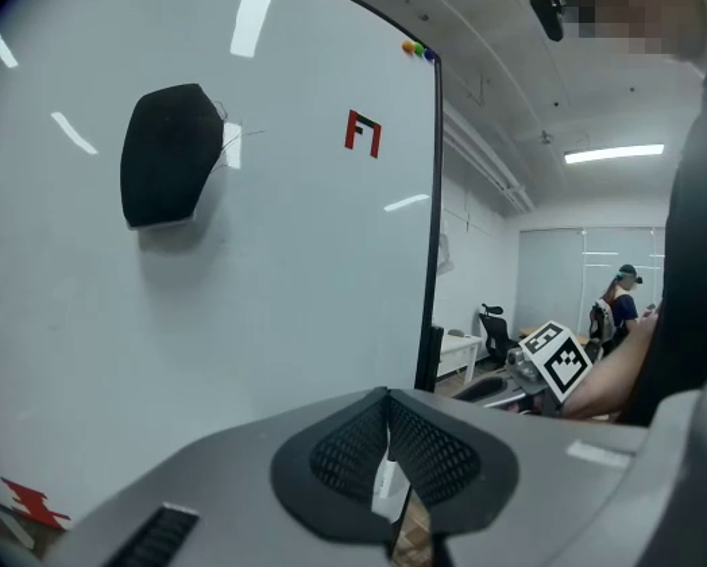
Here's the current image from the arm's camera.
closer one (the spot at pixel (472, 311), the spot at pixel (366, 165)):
spot at pixel (366, 165)
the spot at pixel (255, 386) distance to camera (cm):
18.4
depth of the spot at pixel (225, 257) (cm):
16.9
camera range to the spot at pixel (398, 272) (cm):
26.5
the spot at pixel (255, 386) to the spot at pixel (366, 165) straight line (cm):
27.6
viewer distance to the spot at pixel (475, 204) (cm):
264.3
